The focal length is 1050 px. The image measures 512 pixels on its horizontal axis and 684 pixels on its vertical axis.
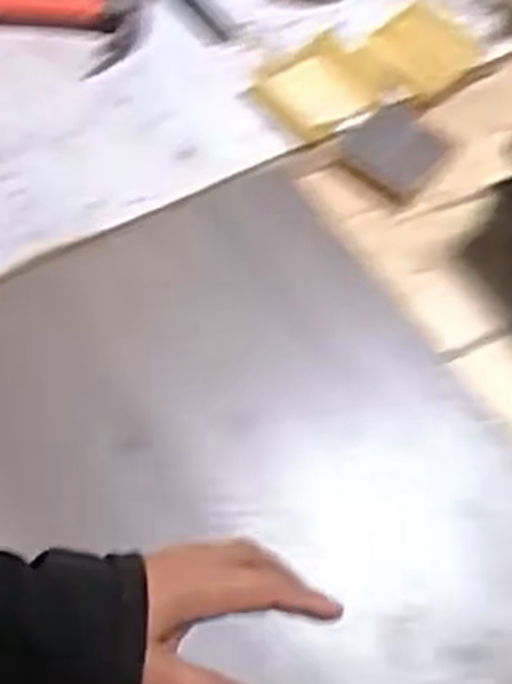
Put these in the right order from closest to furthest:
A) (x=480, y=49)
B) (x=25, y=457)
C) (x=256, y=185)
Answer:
(x=25, y=457), (x=256, y=185), (x=480, y=49)

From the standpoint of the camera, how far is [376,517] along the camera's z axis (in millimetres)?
625

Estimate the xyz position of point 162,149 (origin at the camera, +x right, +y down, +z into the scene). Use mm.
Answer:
(-67, -131, 760)

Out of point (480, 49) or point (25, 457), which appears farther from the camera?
point (480, 49)

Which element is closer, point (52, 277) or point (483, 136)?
point (52, 277)

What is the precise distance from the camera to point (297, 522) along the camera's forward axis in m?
0.616

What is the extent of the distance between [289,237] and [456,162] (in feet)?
0.434

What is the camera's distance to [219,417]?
2.126ft

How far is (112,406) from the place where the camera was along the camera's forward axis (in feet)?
2.092

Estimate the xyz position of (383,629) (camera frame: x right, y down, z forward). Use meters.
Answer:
(0.073, 0.163, 0.588)

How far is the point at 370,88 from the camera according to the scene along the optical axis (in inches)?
32.23

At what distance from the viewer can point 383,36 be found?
84.6cm

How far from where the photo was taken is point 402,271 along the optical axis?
0.739 m

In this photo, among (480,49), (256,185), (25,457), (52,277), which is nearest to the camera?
(25,457)

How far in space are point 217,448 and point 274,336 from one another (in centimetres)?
8.9

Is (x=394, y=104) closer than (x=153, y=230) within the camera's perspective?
No

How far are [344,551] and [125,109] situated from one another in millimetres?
360

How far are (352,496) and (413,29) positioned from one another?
399mm

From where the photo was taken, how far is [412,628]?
23.15 inches

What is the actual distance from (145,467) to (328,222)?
0.232 m

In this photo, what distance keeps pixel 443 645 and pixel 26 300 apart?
0.329 meters

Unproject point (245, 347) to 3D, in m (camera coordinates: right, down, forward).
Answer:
(-0.007, 0.005, 0.677)

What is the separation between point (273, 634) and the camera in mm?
587
